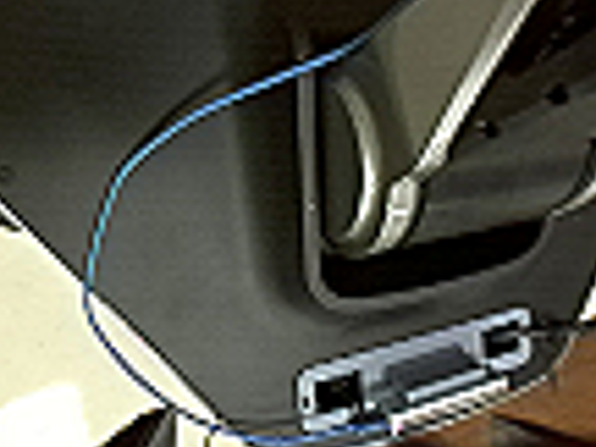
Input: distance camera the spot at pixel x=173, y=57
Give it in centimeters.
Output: ~30.0 centimeters
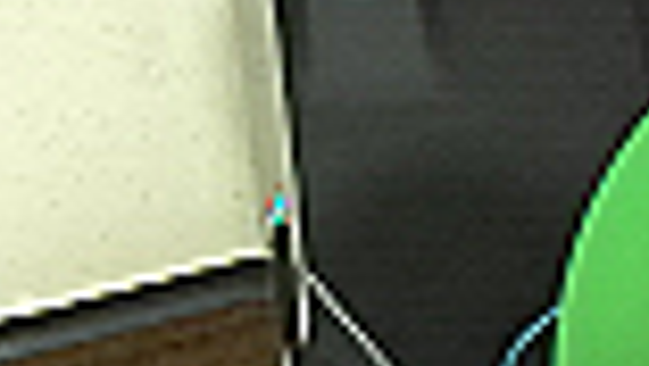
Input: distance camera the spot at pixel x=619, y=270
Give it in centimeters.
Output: ~13.3 centimeters
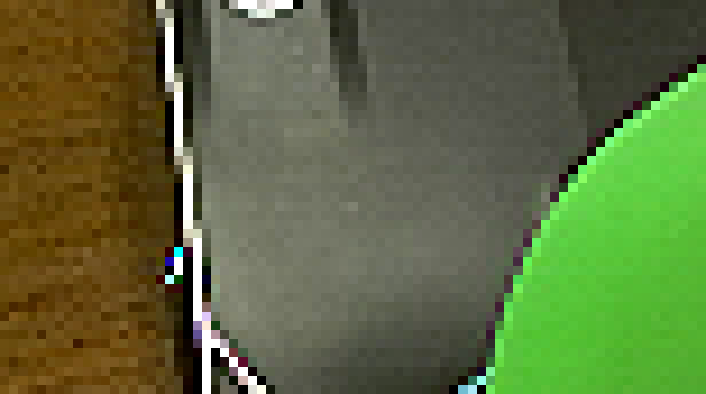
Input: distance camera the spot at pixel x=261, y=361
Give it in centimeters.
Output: ~41.3 centimeters
